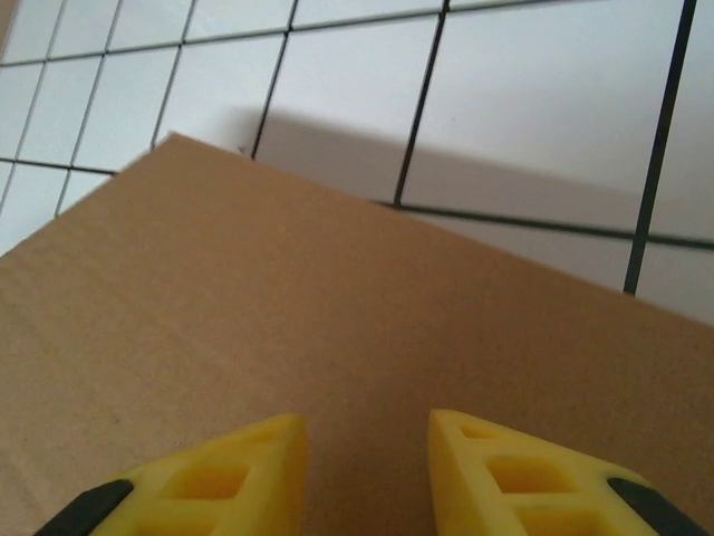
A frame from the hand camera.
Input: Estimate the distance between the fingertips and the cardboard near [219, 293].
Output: About 69 millimetres straight-line.
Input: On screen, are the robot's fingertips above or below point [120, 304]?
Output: The robot's fingertips appear below point [120, 304] in the photo.
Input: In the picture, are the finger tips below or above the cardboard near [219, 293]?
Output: In the picture, the finger tips are below the cardboard near [219, 293].
